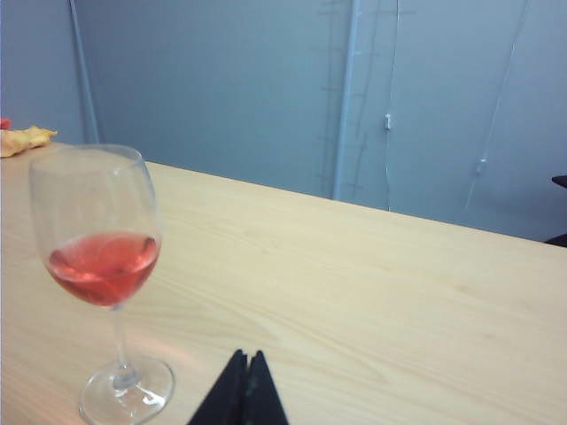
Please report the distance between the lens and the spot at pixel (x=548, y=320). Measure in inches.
Approx. 17.6 in
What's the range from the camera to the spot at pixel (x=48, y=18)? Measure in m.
Approx. 2.029 m
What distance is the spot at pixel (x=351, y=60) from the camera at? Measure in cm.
Approx. 175.7 cm
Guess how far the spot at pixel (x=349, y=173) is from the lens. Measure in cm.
Approx. 196.0 cm
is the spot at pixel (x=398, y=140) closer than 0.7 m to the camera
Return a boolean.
False
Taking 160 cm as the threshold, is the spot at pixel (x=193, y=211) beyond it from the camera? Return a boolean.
False
